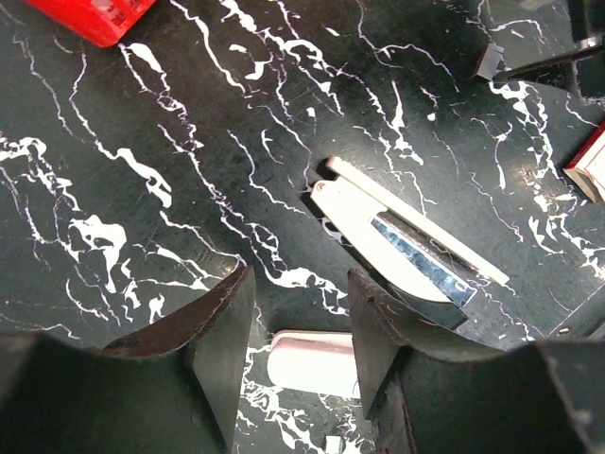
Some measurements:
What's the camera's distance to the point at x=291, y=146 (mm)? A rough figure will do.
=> 268 millimeters
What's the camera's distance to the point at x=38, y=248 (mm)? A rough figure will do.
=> 259 millimeters
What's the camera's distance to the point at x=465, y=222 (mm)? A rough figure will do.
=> 283 millimeters
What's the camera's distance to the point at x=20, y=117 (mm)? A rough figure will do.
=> 252 millimeters
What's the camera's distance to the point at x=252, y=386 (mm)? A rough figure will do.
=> 278 millimeters
